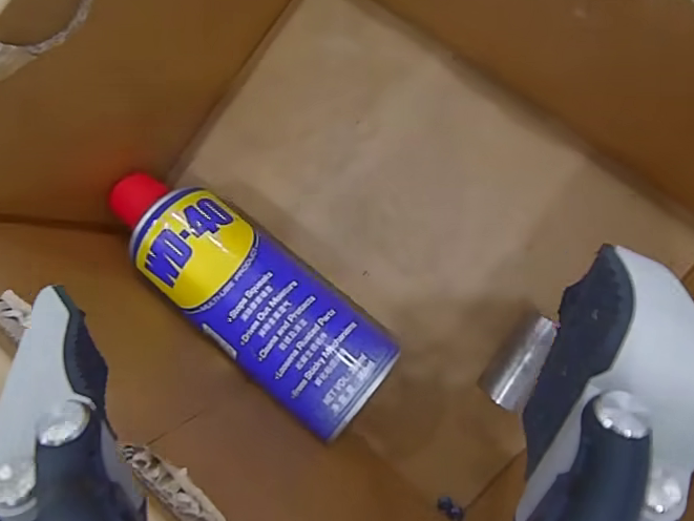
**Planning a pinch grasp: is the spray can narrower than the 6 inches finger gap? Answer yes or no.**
yes

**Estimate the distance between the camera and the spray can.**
10.1 inches

